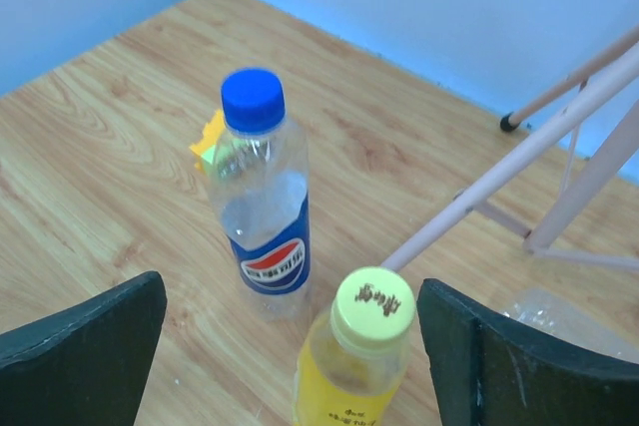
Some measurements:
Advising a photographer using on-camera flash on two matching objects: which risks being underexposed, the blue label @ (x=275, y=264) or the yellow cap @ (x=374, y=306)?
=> the blue label
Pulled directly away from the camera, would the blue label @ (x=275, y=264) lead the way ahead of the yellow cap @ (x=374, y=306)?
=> yes
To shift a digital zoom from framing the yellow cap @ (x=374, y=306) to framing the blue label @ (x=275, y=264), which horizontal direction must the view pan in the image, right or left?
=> left
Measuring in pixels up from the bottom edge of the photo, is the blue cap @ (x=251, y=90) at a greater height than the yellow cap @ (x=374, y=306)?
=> yes
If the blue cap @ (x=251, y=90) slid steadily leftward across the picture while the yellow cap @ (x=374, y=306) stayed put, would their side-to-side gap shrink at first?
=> no
